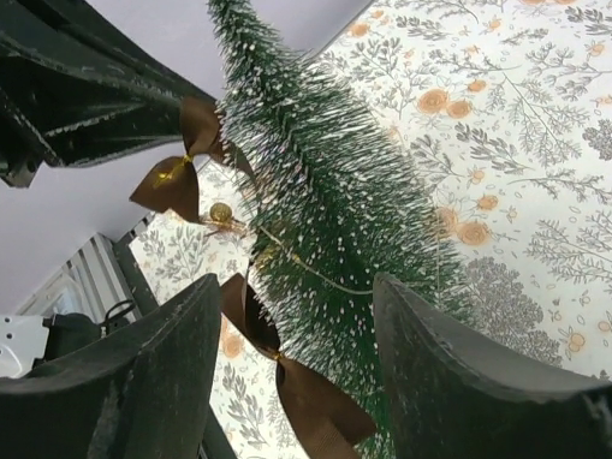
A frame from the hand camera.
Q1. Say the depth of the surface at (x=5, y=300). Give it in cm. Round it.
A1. 80

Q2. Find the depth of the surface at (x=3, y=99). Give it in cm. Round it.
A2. 19

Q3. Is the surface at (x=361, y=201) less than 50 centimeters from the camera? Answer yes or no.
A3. yes

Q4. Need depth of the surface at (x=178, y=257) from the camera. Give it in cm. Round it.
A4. 70

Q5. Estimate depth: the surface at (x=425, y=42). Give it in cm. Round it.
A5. 67

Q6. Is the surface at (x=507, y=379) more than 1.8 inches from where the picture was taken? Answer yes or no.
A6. yes

